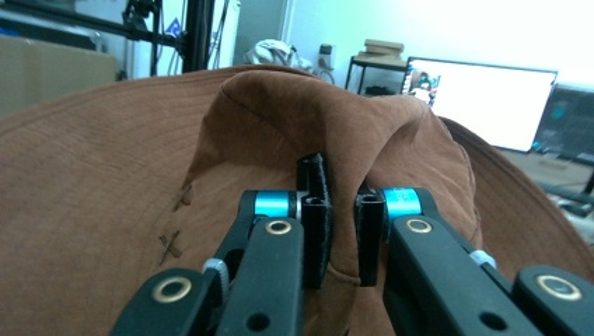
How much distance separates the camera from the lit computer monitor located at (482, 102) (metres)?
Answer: approximately 1.432 m
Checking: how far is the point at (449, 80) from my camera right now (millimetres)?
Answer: approximately 1475 mm
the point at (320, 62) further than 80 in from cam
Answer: yes
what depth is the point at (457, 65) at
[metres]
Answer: approximately 1.457 m
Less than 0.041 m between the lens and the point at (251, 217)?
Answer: no
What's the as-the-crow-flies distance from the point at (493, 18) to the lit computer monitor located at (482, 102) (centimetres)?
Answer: approximately 169.2 cm
